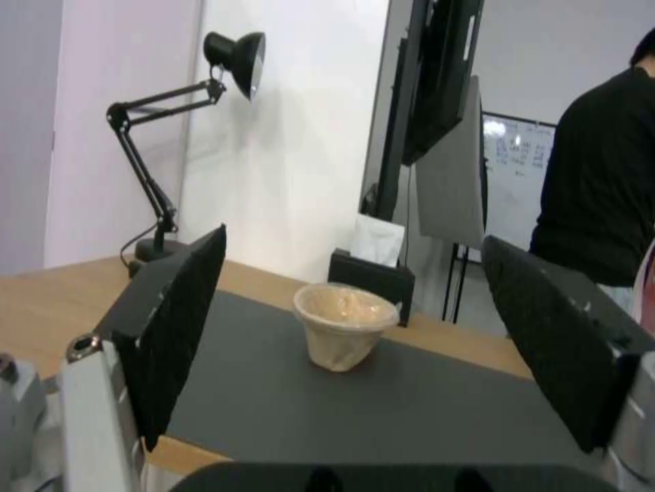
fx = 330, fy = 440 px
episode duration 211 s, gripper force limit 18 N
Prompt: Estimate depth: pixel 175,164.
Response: 94 cm.

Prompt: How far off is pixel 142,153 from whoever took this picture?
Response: 94 cm.

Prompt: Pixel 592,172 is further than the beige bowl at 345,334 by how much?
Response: 78 cm.

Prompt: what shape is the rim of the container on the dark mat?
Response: Round

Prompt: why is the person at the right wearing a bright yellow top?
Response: The person's top is actually black, not yellow.

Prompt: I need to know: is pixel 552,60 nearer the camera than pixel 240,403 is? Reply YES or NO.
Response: NO.

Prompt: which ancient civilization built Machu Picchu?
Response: The Inca

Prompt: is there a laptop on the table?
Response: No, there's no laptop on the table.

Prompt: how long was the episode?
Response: The episode was 211 s long.

